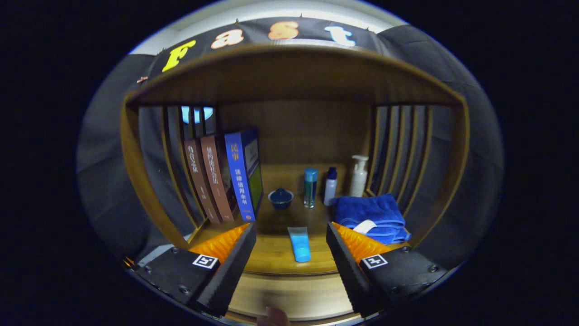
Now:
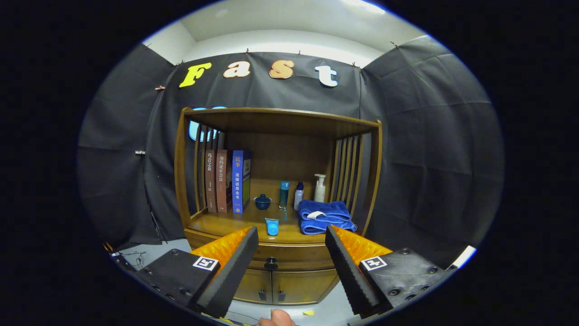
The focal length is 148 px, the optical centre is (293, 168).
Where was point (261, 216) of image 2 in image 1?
[282, 222]
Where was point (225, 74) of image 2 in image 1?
[213, 46]
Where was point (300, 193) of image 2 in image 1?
[333, 183]
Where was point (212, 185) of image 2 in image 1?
[206, 190]
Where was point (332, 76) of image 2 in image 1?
[347, 36]
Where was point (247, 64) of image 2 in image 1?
[238, 31]
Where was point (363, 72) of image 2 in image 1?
[381, 37]
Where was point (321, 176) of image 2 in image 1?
[362, 159]
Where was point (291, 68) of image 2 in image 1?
[295, 28]
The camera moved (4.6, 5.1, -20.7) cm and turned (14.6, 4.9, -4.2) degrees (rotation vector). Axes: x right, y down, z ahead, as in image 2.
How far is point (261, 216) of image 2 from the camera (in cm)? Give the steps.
Match in image 1: (282, 222)
Lens distortion: too large to triangulate
Estimated depth ≈ 52.4 cm
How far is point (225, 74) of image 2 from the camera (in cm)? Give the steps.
Match in image 1: (213, 46)
Lens distortion: too large to triangulate
Estimated depth ≈ 91.5 cm
